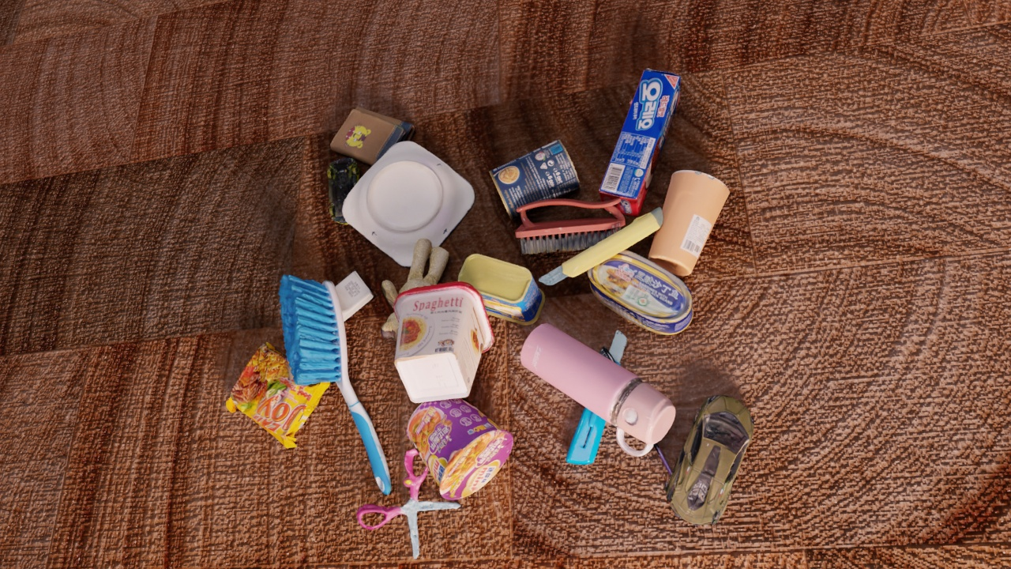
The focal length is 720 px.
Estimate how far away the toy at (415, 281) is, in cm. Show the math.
Edges: (446, 250), (381, 332)
Real size ≈ 14.6 cm
Apparent size = sqrt((446 - 381)^2 + (332 - 250)^2) = 105 px
Depth = focal length * real size / apparent size = 720 * 14.6 / 105 = 100.1 cm
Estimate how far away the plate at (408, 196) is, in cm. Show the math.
Edges: (442, 160), (372, 244)
Real size ≈ 16.0 cm
Apparent size = sqrt((442 - 372)^2 + (244 - 160)^2) = 109 px
Depth = focal length * real size / apparent size = 720 * 16.0 / 109 = 105.7 cm
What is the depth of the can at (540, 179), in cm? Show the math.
Edges: (499, 196), (572, 162)
Real size ≈ 11.4 cm
Apparent size = sqrt((572 - 499)^2 + (196 - 162)^2) = 81 px
Depth = focal length * real size / apparent size = 720 * 11.4 / 81 = 101.3 cm
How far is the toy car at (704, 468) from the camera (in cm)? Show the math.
Edges: (736, 399), (685, 521)
Real size ≈ 15.3 cm
Apparent size = sqrt((736 - 685)^2 + (521 - 399)^2) = 132 px
Depth = focal length * real size / apparent size = 720 * 15.3 / 132 = 83.5 cm
